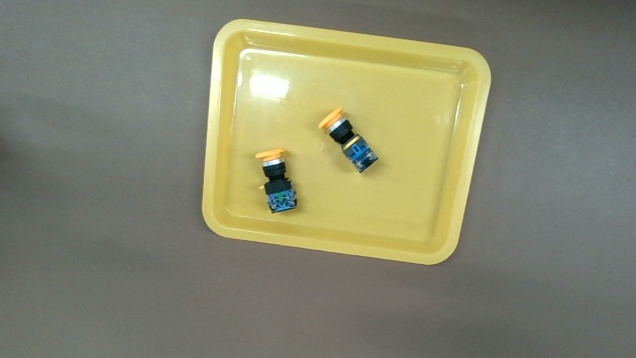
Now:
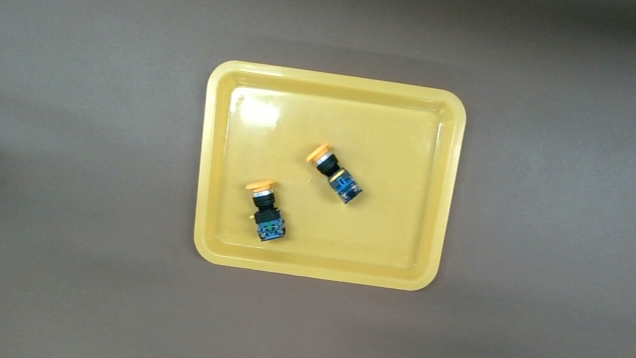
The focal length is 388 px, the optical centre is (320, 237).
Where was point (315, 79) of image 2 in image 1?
[327, 38]
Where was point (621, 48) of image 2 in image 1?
out of view
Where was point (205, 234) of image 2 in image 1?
[213, 206]
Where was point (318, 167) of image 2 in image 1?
[331, 134]
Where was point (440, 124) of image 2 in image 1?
[463, 86]
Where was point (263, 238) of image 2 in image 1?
[273, 210]
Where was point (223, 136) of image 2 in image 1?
[230, 102]
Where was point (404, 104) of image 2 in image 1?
[424, 65]
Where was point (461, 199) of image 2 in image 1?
[483, 168]
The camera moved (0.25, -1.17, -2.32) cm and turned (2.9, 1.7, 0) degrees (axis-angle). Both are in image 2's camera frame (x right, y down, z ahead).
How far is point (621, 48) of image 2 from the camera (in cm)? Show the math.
In image 1: out of view, so can't triangulate
Depth by eye ≈ 50.2 cm
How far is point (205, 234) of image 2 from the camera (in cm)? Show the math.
In image 1: (213, 206)
Lens distortion: small
Without the rotation = (213, 206) rotated by (-2.9, -1.7, 0) degrees = (201, 226)
Parallax in y = 226 − 234 = -8 px, too small to triangulate
Depth by eye ≈ 52.7 cm
